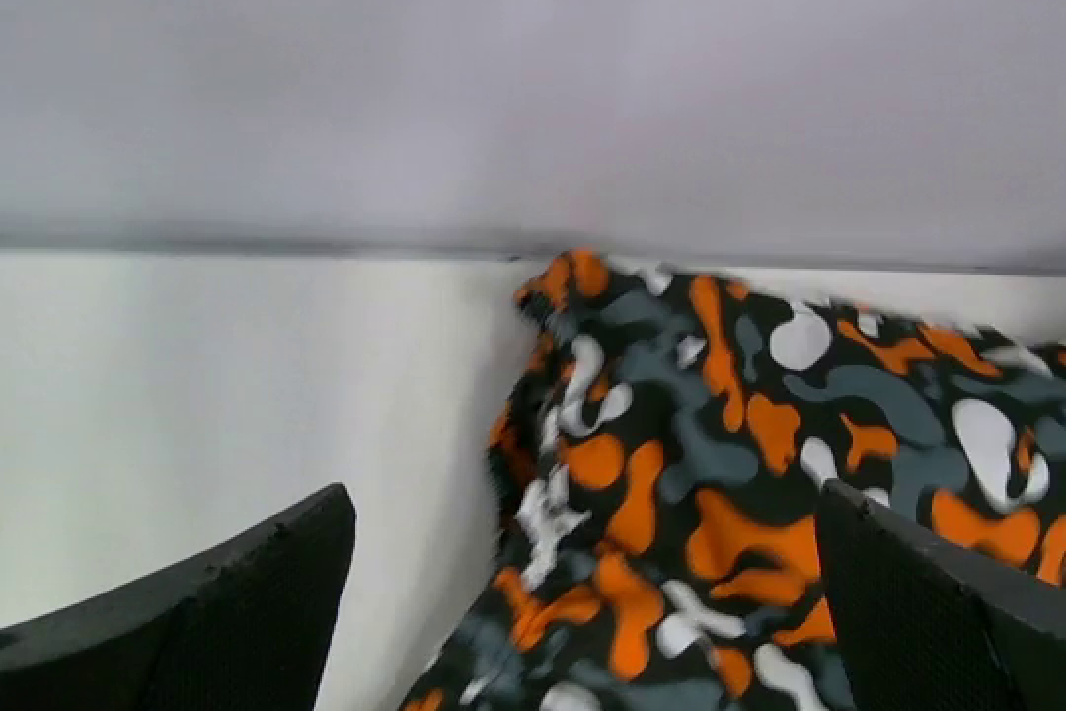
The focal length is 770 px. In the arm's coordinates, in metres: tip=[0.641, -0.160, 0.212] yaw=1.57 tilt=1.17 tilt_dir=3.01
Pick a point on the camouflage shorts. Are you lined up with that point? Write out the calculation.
Camouflage shorts: at (743, 579)
Where the gripper would land, going straight down: (455, 561)
Gap right in the image ≈ 0.119 m
Gap up in the image ≈ -0.008 m
Image right, in the arm's axes = (cos(yaw), sin(yaw)) = (cos(1.57), sin(1.57)) = (0.001, 1.000)
Image up, in the arm's axes = (-sin(yaw), cos(yaw)) = (-1.000, 0.001)
Move = gap right * image right + gap up * image up = 0.119 * (0.001, 1.000) + (-0.008) * (-1.000, 0.001) = (0.008, 0.119) m
Goal = tip + move = (0.641, -0.160) + (0.008, 0.119) = (0.649, -0.041) m
Distance to move = sqrt(0.008^2 + 0.119^2) = 0.119 m
Lined up (within 0.02 m)? 0.119 >= 0.02, so no
